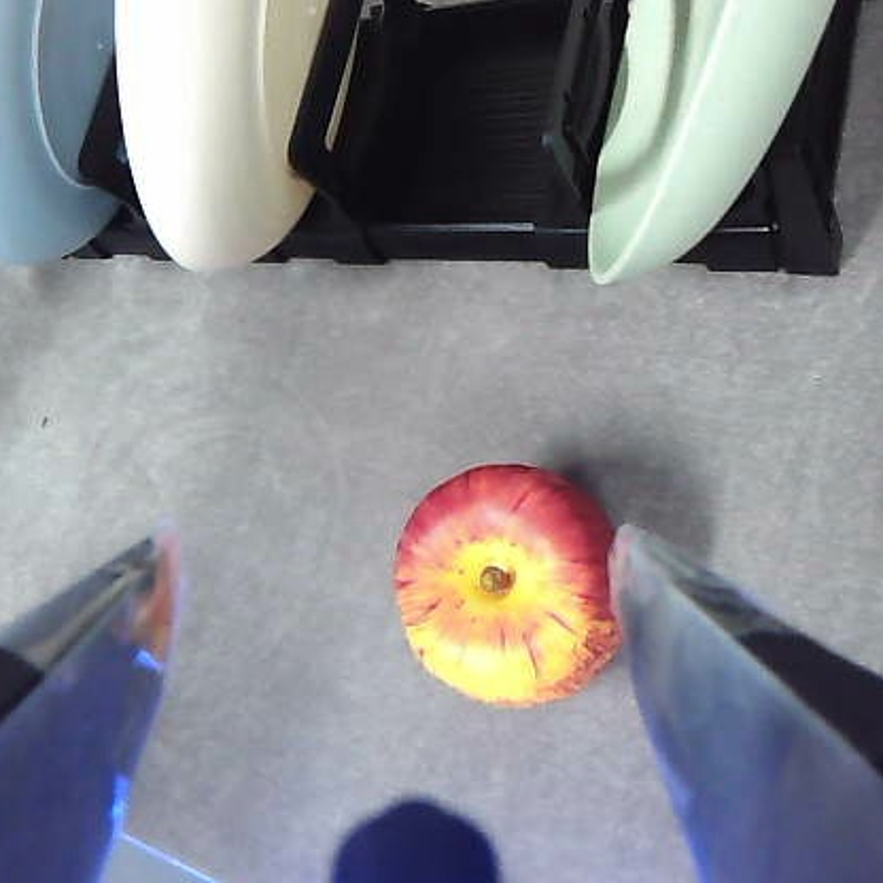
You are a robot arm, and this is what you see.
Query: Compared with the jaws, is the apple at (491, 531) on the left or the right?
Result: right
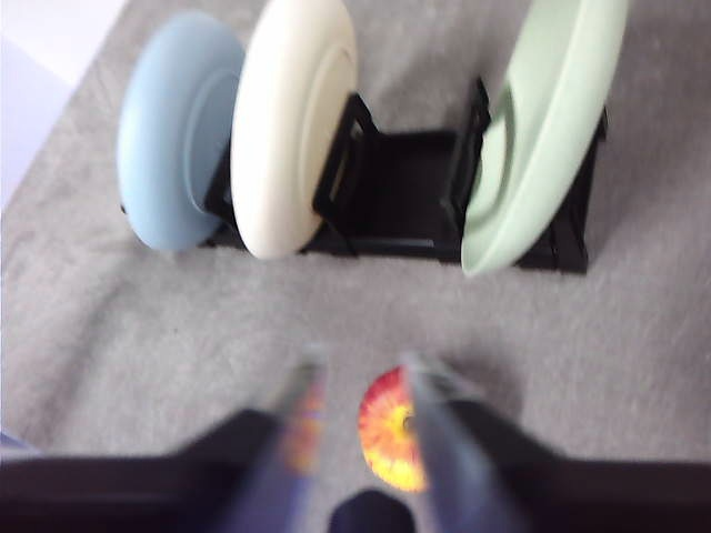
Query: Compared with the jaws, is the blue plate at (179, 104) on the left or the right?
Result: left
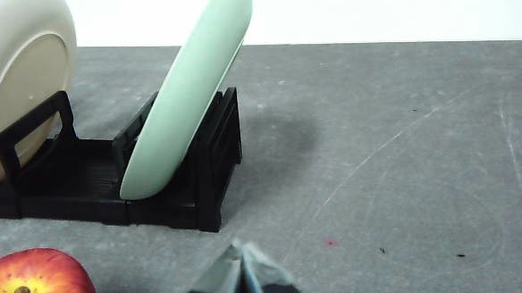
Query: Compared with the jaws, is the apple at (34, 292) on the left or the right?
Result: left
